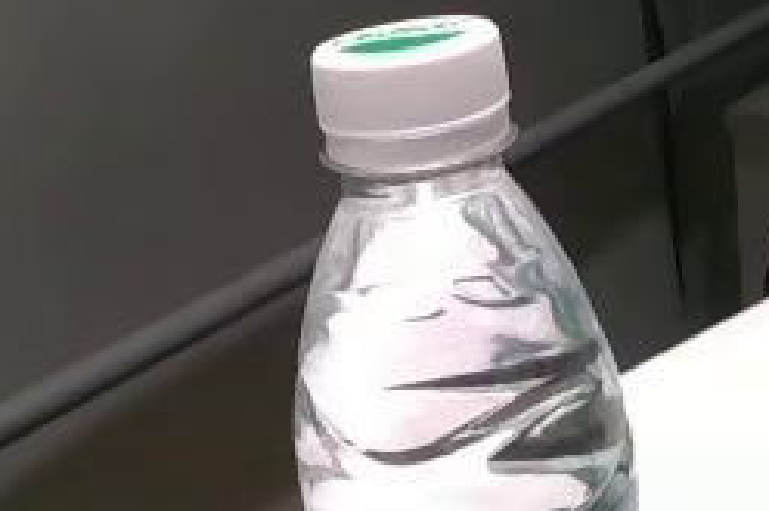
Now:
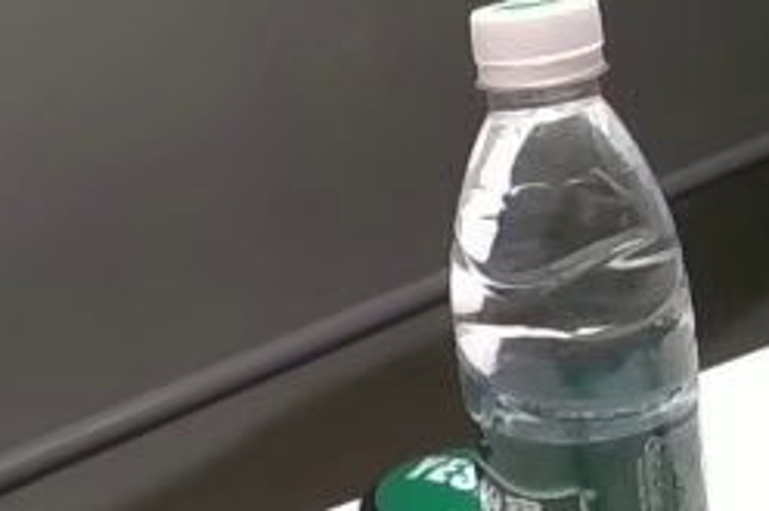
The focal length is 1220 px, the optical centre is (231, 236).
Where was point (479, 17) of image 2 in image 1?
[323, 58]
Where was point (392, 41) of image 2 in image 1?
[200, 6]
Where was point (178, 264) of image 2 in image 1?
out of view
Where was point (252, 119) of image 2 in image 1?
[48, 100]
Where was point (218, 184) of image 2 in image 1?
[12, 175]
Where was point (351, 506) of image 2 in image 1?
out of view
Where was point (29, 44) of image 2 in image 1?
out of view
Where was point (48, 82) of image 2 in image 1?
out of view
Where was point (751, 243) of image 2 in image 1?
[579, 199]
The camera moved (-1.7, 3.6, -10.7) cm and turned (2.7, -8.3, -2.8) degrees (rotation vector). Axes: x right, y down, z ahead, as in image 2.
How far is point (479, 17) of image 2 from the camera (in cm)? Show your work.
In image 1: (323, 58)
Lens distortion: small
Without the rotation = (323, 58) rotated by (-2.7, 8.3, 2.8) degrees = (510, 122)
Disparity in y = 122 - 17 = 105 px
Pixels from centre = 122 - 236 = -114 px
Depth = (focal length · move down - pixels from centre · move ahead) / disparity = (1220 · 3.6 - (-114) · (-10.7)) / 105 = (4392 - 1219.8) / 105 = 3172.2 / 105 = 30.2 cm
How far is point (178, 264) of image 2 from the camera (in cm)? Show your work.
In image 1: out of view, so can't triangulate
Depth by eye ≈ 100.9 cm
